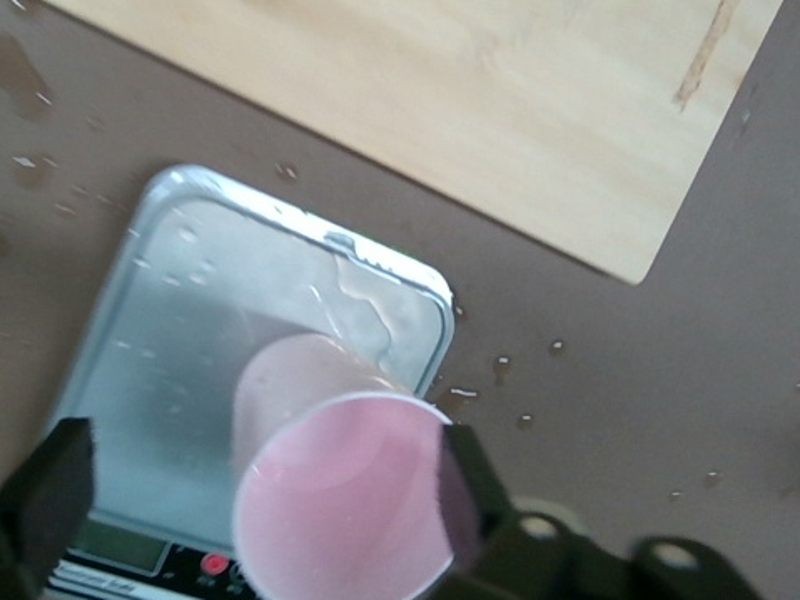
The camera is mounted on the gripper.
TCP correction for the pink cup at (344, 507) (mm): 24 right, then 50 down
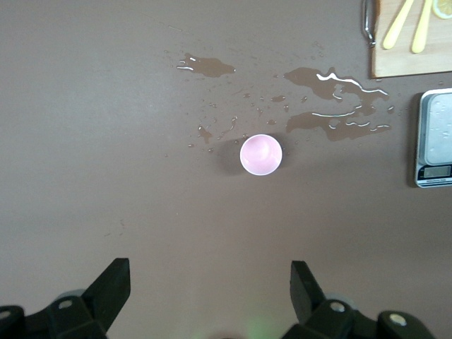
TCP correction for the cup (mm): 77 right, then 62 up
